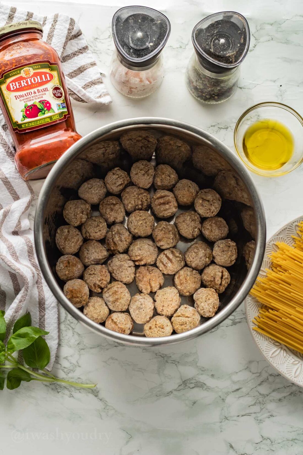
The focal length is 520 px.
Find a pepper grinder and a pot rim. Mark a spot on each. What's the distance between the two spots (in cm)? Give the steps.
Pepper grinder: pixel (217, 56), depth ≈ 56.5 cm
Pot rim: pixel (90, 142), depth ≈ 51.5 cm
Difference across the image ≈ 16.7 cm
Depth difference = 56.5 − 51.5 = 5.0 cm
Total distance = √(difference across the image² + depth difference²) = √(16.7² + 5.0²) = 17.4 cm
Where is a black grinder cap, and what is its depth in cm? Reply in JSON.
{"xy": [139, 34], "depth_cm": 56.1}
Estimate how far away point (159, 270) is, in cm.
60.7
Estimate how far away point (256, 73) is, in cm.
63.7
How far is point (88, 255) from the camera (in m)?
0.595
